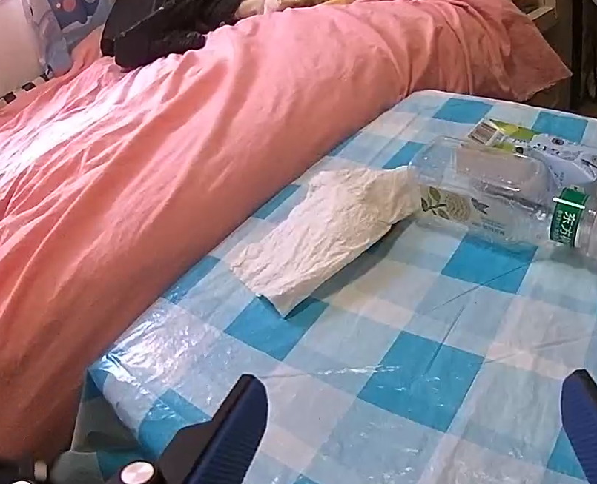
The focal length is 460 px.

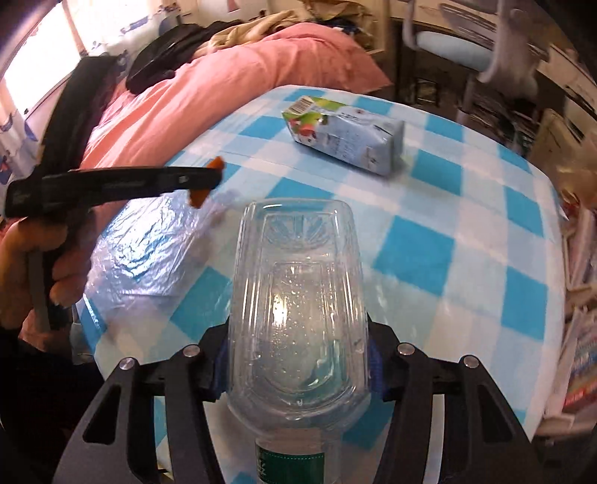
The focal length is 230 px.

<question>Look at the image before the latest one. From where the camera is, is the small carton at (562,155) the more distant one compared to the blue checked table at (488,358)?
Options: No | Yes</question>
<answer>Yes</answer>
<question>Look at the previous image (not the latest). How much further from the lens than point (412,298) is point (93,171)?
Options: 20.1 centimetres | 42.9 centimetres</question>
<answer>20.1 centimetres</answer>
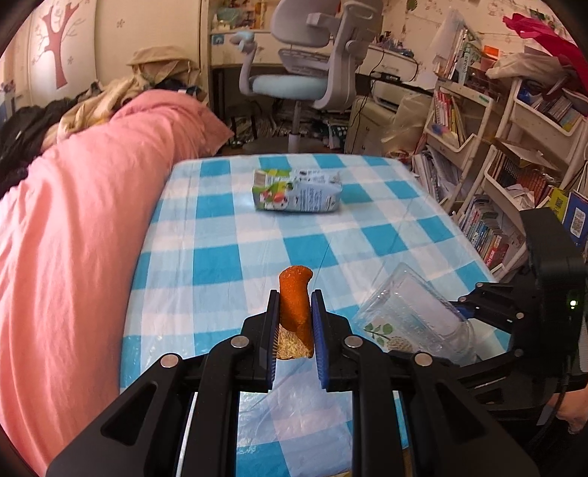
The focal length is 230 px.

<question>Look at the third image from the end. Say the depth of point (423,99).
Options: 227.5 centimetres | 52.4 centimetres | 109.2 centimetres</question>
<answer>52.4 centimetres</answer>
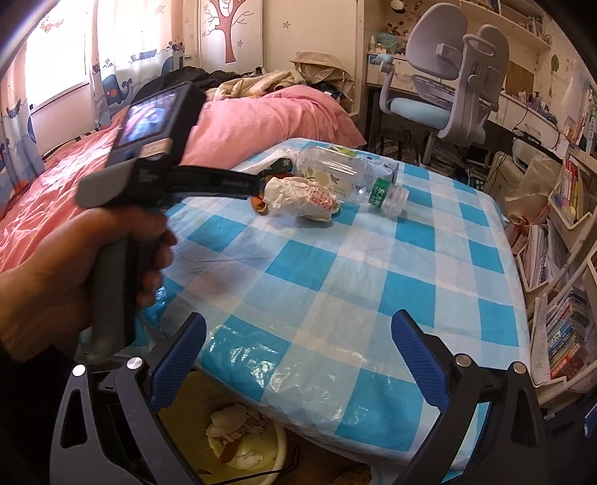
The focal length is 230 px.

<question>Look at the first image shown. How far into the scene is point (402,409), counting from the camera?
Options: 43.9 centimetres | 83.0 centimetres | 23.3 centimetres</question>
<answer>23.3 centimetres</answer>
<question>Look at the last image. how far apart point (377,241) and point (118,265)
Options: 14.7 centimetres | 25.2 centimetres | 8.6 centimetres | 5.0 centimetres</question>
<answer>25.2 centimetres</answer>
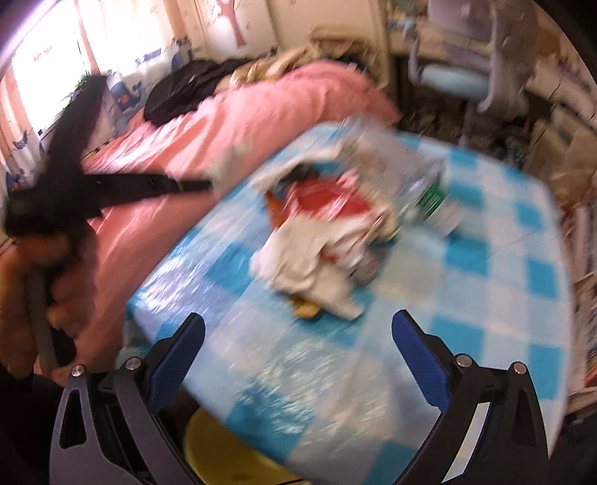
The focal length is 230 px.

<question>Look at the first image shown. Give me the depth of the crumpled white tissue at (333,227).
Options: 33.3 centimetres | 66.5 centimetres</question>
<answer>33.3 centimetres</answer>
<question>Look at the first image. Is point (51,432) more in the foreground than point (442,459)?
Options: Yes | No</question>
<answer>No</answer>
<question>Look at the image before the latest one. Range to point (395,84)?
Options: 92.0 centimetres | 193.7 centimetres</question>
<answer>92.0 centimetres</answer>
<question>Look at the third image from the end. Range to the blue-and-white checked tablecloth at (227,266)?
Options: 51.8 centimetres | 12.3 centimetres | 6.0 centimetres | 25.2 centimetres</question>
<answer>25.2 centimetres</answer>
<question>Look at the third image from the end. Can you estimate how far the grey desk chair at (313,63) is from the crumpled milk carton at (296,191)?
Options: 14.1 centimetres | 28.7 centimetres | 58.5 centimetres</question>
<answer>58.5 centimetres</answer>
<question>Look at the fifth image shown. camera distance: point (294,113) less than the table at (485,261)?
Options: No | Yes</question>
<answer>No</answer>
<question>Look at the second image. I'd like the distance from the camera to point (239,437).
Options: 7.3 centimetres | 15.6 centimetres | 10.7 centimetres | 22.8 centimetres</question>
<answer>10.7 centimetres</answer>
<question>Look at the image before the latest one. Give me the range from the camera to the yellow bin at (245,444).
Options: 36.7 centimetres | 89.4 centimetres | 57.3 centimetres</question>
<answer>36.7 centimetres</answer>
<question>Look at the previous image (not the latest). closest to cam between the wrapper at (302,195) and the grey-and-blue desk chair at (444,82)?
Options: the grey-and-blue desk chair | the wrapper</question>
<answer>the wrapper</answer>
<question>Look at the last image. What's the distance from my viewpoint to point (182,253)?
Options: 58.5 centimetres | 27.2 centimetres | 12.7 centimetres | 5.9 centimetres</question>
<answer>27.2 centimetres</answer>
